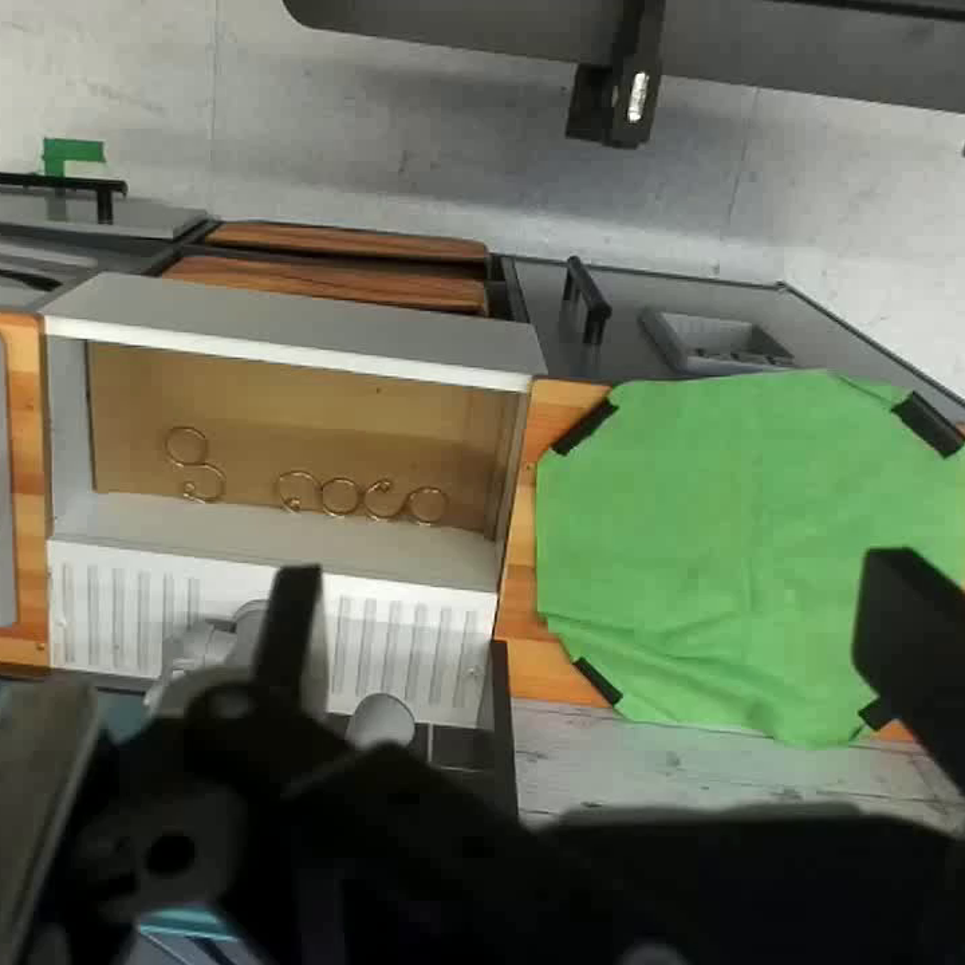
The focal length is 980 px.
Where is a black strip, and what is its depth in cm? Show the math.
Position in the image: (914, 410)
Edges: (904, 402), (958, 450)
Apparent size = √((958 − 904)² + (450 − 402)²) = 72 px
True size ≈ 4.9 cm
Depth = focal length × true size / apparent size = 980 × 4.9 / 72 = 66.7 cm
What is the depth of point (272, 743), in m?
0.11
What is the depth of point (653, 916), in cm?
7.2
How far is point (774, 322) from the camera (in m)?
0.92
